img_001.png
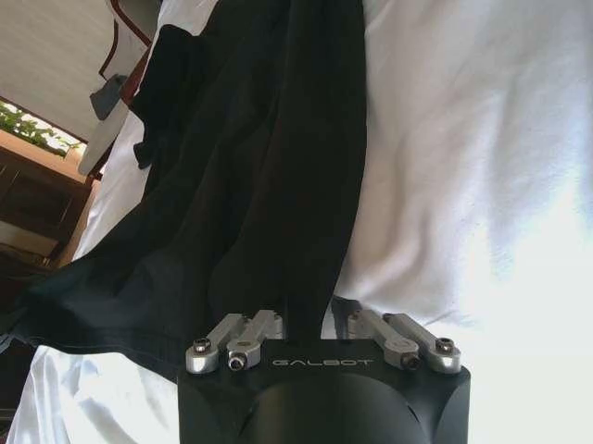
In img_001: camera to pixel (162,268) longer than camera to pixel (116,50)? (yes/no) No.
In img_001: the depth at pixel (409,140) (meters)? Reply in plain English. 0.207m.
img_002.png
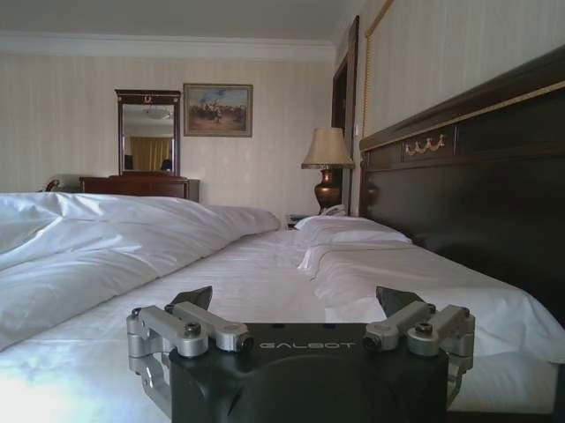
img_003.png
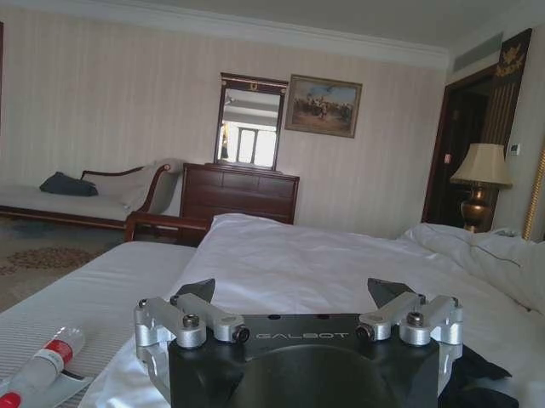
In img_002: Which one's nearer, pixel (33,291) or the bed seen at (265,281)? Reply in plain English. Pixel (33,291), it seems.
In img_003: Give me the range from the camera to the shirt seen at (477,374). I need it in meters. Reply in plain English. Roughly 0.559m.
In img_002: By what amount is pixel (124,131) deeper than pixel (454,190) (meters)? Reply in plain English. by 2.802m
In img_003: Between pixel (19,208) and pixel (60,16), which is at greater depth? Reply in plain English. Pixel (60,16) is further.
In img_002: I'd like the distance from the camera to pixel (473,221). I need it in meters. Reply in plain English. It's about 1.026m away.
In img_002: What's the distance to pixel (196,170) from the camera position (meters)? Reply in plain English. Roughly 4.035m.
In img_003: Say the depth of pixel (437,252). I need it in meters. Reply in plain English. That's 1.603m.
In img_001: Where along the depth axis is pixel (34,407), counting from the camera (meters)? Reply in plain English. 0.501m or so.
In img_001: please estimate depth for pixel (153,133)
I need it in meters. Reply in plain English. I'd estimate 0.490m.
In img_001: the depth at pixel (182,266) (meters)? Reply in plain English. Somewhere near 0.300m.
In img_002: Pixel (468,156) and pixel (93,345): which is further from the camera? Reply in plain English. It would be pixel (468,156).
